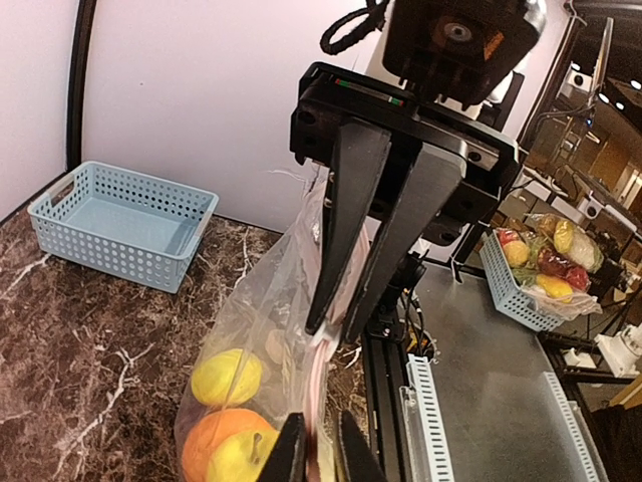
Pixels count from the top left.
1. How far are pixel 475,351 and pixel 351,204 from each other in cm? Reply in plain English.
They're about 62.8 cm apart.
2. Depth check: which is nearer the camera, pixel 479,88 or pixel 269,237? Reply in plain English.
Pixel 479,88 is closest.
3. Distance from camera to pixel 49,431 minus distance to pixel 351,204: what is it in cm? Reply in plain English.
About 14.7 cm further away.
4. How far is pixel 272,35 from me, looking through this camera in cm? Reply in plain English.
About 58.5 cm.
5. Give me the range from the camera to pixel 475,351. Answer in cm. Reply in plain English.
Depth: 61.3 cm.
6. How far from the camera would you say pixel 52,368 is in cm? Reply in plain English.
Estimated at 32.9 cm.
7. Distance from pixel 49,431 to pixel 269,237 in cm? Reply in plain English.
approx 54.3 cm
